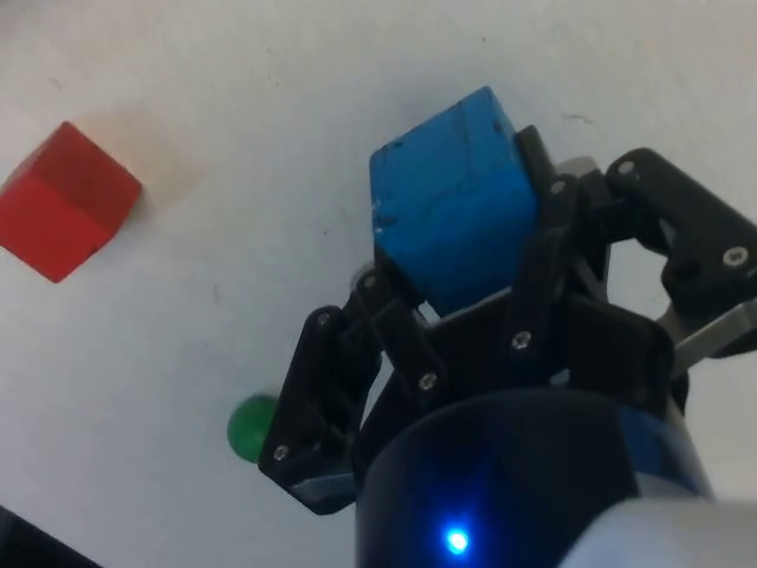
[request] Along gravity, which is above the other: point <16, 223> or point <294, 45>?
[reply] point <16, 223>
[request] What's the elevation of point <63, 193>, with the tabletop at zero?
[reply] approx. 0.047 meters
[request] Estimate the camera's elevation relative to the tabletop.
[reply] approx. 0.331 meters
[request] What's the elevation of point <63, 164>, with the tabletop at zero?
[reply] approx. 0.029 meters
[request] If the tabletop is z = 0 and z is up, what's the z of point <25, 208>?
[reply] approx. 0.051 meters
